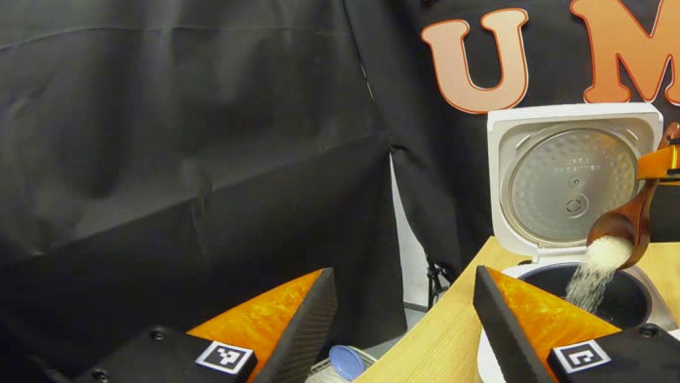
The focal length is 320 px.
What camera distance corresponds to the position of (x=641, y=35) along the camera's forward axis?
0.337 m

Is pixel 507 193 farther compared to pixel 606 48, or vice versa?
pixel 606 48

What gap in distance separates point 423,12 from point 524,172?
2.352 ft

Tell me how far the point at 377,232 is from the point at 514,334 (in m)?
1.011

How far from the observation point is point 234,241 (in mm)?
655

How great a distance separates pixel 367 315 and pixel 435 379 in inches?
31.42

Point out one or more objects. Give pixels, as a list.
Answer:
- wooden spoon (623,222)
- white rice cooker (503,377)

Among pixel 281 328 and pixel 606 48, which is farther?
pixel 606 48

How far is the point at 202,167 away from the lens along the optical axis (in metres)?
0.596

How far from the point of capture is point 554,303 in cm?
9.5

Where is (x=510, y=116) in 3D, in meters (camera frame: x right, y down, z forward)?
(0.201, -0.097, 0.318)

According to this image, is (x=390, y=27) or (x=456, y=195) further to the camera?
(x=456, y=195)

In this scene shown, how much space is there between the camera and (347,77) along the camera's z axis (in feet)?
3.053

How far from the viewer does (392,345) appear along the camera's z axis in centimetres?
122.9

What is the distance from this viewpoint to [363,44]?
0.943 m

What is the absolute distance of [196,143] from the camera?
58.6 cm

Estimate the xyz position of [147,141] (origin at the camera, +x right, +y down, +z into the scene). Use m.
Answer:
(-0.371, -0.087, 0.507)

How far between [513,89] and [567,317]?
0.768 m
